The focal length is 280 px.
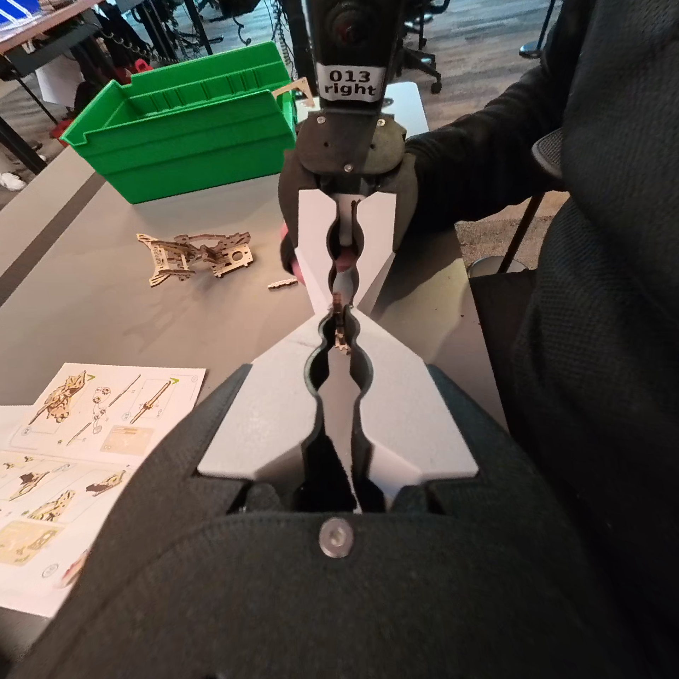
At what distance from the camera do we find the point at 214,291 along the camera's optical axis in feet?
1.066

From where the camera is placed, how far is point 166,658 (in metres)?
0.037

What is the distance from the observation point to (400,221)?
18.1cm

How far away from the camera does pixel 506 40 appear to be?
2351 mm

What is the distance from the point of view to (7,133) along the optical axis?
63.50 inches

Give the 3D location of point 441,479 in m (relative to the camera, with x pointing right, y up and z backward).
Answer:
(0.022, -0.031, -0.062)

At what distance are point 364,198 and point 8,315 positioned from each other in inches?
18.33

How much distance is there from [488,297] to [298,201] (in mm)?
196

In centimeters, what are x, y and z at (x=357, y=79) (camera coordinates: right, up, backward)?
(1.0, 15.1, -16.5)

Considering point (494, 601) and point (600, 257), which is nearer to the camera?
point (494, 601)

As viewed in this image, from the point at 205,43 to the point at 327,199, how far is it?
13.029ft

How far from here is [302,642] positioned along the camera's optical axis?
0.039 meters

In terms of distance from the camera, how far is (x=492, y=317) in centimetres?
25.8

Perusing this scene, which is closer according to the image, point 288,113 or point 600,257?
point 600,257

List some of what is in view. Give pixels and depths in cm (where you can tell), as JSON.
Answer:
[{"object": "grey table", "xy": [110, 312], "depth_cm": 33.2}, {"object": "partly built wooden model", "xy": [198, 257], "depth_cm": 34.0}, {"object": "green bin", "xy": [184, 128], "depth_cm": 36.7}, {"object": "rod", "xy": [340, 336]}]

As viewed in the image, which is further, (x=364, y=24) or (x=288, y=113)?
(x=288, y=113)

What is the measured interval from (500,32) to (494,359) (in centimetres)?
369.8

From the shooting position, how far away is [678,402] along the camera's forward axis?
0.111m
